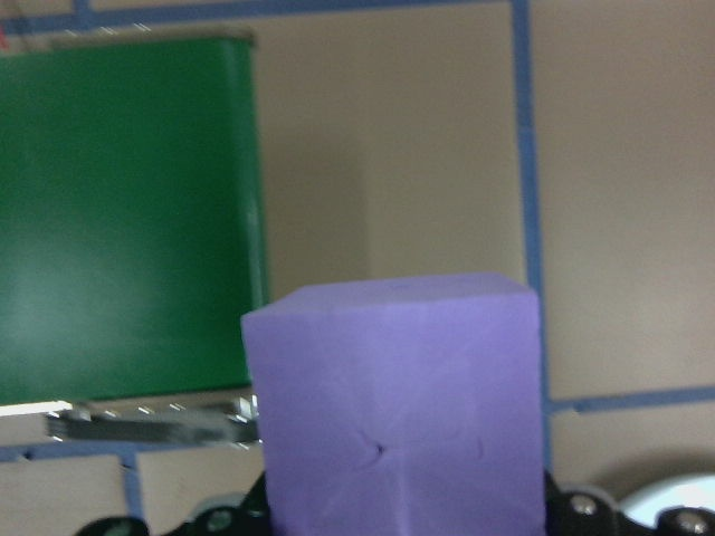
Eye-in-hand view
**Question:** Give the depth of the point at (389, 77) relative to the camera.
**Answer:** Around 28.3 centimeters.

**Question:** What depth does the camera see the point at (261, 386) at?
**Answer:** Around 11.0 centimeters.

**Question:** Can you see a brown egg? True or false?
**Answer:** False.

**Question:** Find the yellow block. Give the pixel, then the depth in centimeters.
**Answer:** I don't see the yellow block anywhere in the frame.

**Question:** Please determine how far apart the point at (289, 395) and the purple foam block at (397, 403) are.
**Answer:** Around 2.3 centimeters.

